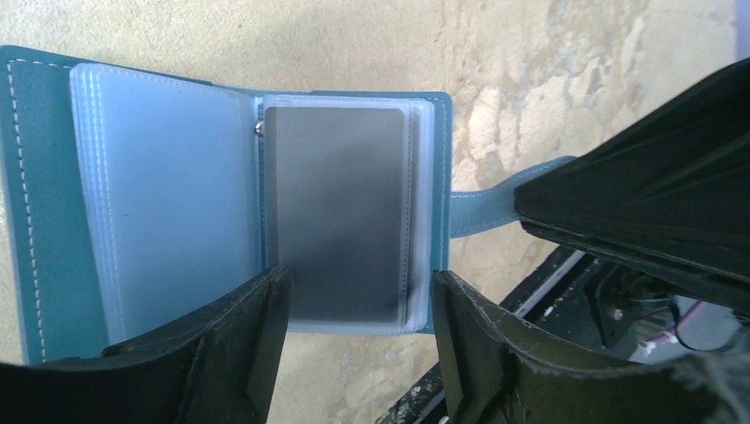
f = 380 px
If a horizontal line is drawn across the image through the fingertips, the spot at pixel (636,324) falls below it.
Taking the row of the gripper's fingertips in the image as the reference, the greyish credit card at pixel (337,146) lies above it.
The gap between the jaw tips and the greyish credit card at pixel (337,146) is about 2.0 inches.
